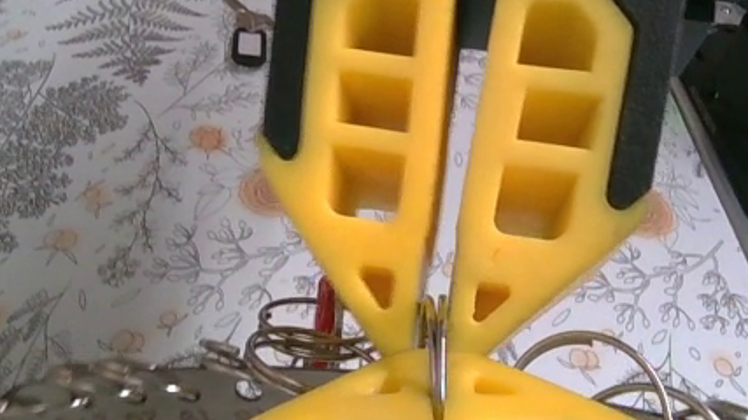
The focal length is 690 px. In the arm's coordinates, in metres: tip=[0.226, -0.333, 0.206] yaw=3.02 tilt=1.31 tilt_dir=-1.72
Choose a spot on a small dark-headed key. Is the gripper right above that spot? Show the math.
Small dark-headed key: pixel (247, 39)
Going straight down, the gripper lands: below the picture
Offset right in the picture ≈ -0.106 m
Offset up in the picture ≈ 0.339 m
Picture right, in the arm's axes = (cos(yaw), sin(yaw)) = (cos(3.02), sin(3.02)) = (-0.993, 0.121)
Picture up, in the arm's axes = (-sin(yaw), cos(yaw)) = (-0.121, -0.993)
Move = offset right × picture right + offset up × picture up = -0.106 × (-0.993, 0.121) + 0.339 × (-0.121, -0.993) = (0.064, -0.349) m
New position = tip + move = (0.226, -0.333) + (0.064, -0.349) = (0.290, -0.682) m
Length of the move = √(0.064² + (-0.349)²) = 0.355 m
Lined up (within 0.02 m)? 0.355 ≥ 0.02, so no
